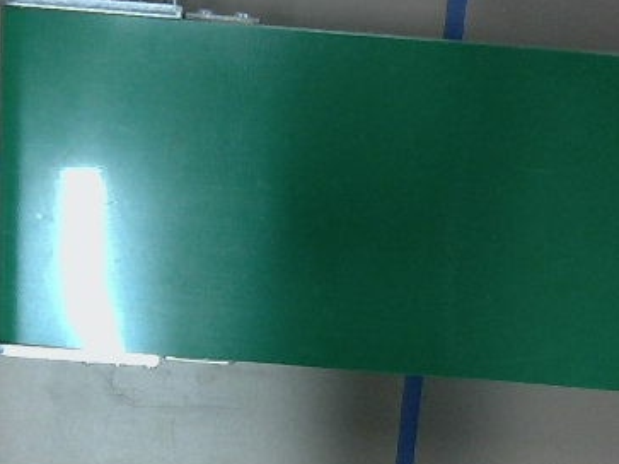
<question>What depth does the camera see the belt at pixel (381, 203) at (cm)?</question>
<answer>About 35.9cm.</answer>
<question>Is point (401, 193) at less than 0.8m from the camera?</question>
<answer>Yes.</answer>
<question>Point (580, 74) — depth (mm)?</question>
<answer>About 357mm.</answer>
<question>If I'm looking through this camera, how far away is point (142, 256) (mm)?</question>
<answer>About 355mm.</answer>
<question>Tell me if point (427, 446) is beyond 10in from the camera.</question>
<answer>Yes.</answer>
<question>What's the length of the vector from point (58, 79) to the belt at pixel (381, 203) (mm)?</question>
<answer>About 152mm.</answer>
